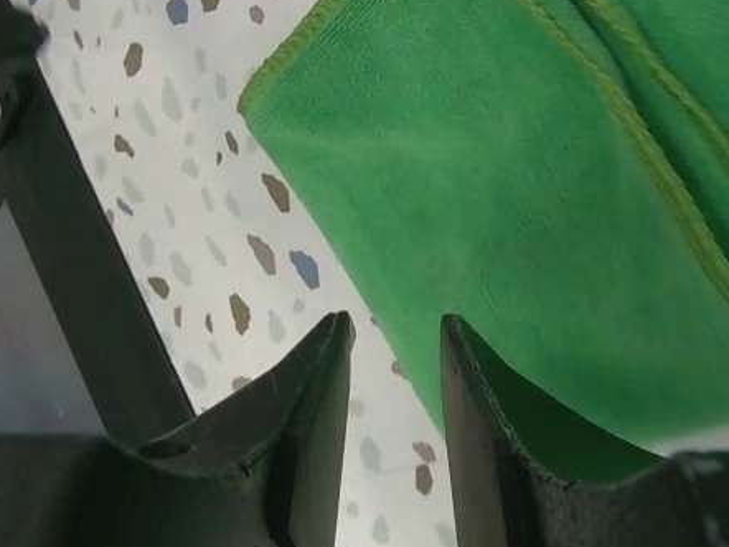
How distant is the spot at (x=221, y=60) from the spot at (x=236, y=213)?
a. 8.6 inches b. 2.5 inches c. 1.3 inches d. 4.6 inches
b
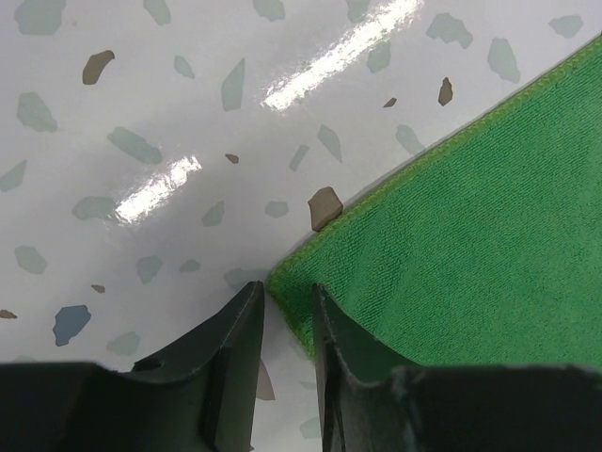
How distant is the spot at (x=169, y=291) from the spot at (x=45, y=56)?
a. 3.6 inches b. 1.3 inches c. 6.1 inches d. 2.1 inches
a
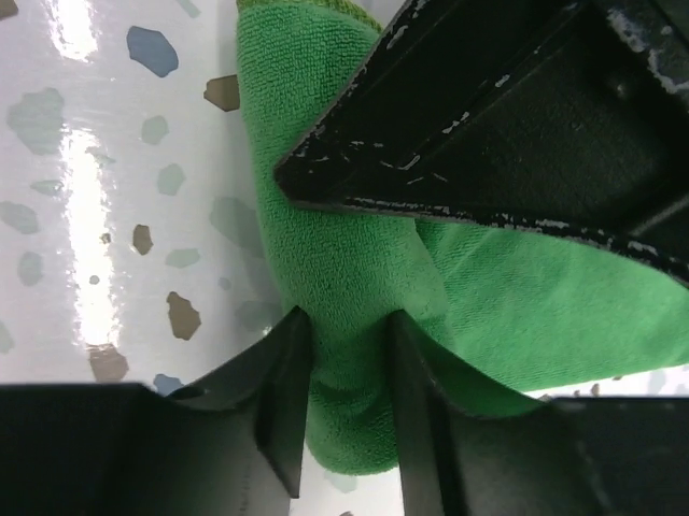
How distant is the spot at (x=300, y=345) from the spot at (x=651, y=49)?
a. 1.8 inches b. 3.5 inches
b
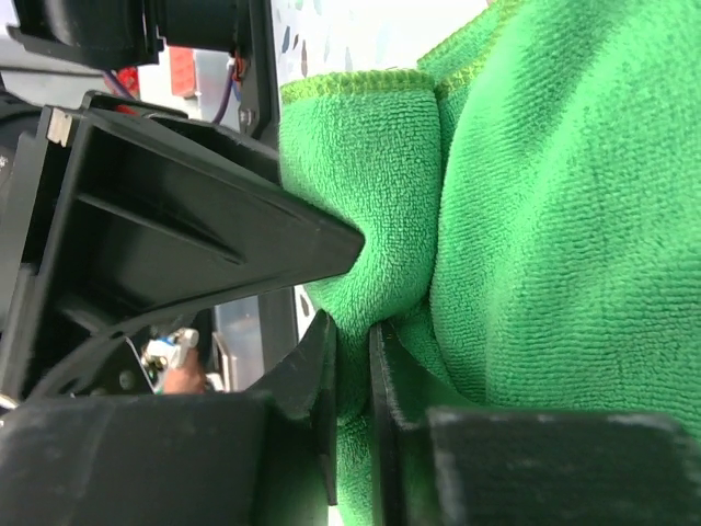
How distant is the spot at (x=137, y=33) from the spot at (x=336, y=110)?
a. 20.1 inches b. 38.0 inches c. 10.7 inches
c
